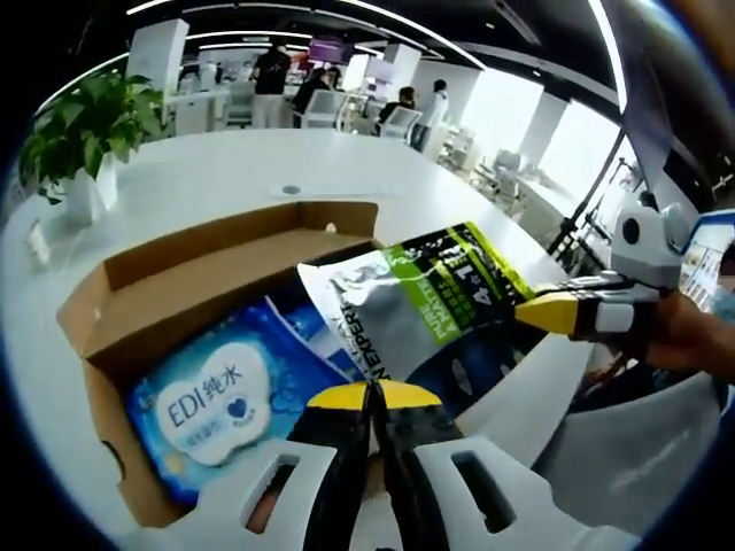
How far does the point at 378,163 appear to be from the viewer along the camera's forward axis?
722 mm

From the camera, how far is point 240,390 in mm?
134

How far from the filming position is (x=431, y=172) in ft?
2.677

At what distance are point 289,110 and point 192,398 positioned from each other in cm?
297.1

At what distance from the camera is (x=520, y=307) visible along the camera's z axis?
0.152 metres

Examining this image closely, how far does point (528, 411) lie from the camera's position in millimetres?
237

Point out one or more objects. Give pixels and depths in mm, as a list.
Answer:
- open brown cardboard box [184, 276]: 190 mm
- green-and-silver soft pouch [419, 301]: 148 mm

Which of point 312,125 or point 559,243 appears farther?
point 312,125

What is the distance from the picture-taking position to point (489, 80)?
3773 mm

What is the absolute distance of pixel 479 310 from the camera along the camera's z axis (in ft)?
0.502

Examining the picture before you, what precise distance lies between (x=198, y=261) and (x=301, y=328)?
0.171 m

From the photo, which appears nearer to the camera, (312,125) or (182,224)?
(182,224)

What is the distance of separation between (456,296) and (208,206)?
42.8 centimetres

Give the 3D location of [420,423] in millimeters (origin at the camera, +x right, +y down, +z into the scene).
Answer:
(15, 50, 70)

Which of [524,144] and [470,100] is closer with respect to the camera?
[524,144]

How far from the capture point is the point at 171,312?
0.407 feet

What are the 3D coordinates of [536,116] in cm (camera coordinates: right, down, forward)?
(319.0, -313.0, 325.6)

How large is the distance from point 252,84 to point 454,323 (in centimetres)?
315.4
